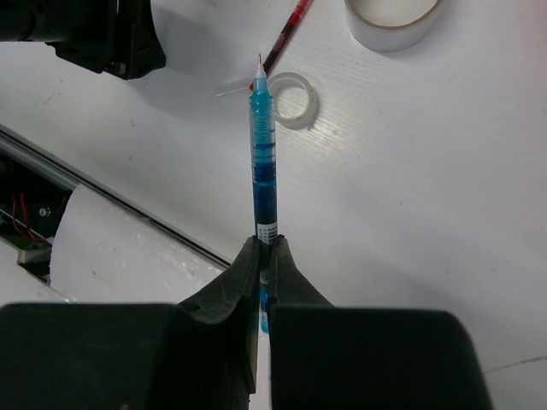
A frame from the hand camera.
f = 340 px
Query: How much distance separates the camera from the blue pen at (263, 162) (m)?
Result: About 0.127 meters.
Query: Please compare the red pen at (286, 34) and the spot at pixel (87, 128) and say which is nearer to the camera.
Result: The red pen at (286, 34).
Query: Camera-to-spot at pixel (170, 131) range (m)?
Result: About 0.376 meters.
